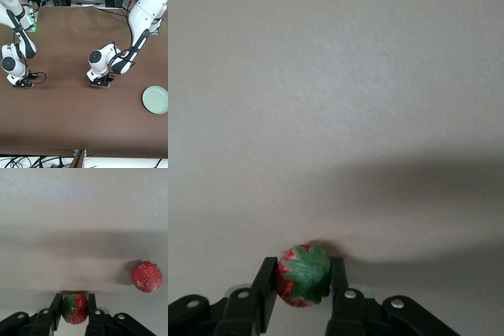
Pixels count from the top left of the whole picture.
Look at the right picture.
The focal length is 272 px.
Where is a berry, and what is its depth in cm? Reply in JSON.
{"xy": [302, 277], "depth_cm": 13.8}
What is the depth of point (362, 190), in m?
0.149
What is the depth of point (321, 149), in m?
0.152
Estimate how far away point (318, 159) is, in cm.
15.3
